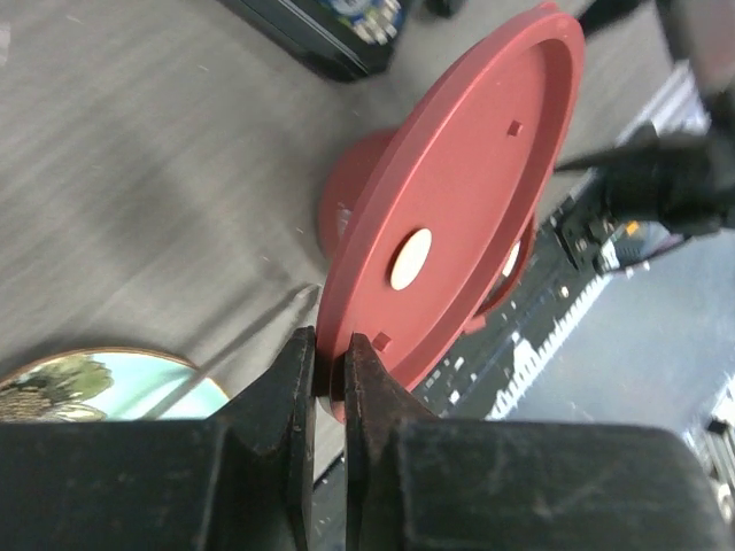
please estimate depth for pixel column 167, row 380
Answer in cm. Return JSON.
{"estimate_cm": 32.1}
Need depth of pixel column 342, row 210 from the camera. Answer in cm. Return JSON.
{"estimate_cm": 33.4}
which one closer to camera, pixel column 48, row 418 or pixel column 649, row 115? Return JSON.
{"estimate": "pixel column 48, row 418"}
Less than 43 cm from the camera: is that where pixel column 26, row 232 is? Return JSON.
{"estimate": true}
